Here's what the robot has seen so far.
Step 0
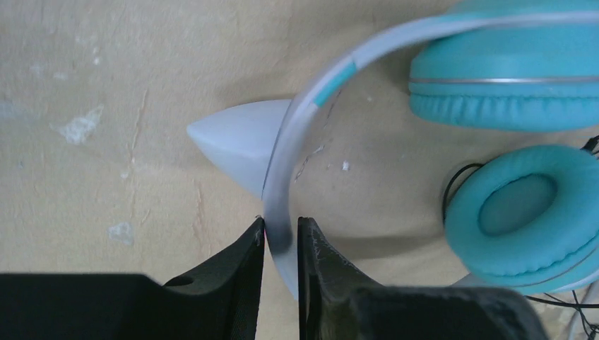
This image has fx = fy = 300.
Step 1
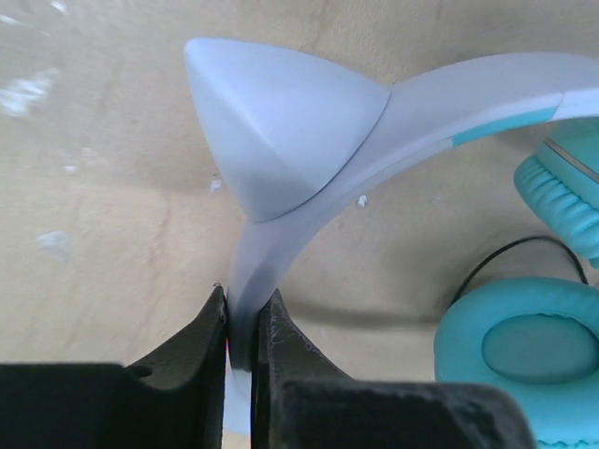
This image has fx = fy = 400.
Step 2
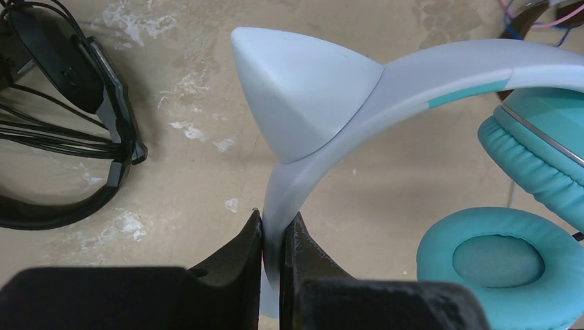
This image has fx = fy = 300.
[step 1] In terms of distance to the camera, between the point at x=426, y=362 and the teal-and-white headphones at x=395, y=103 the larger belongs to the point at x=426, y=362.
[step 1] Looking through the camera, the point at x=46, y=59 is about 0.15 m away.
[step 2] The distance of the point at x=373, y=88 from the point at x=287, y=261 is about 0.06 m.
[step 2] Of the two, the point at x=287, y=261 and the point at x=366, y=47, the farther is the point at x=366, y=47.
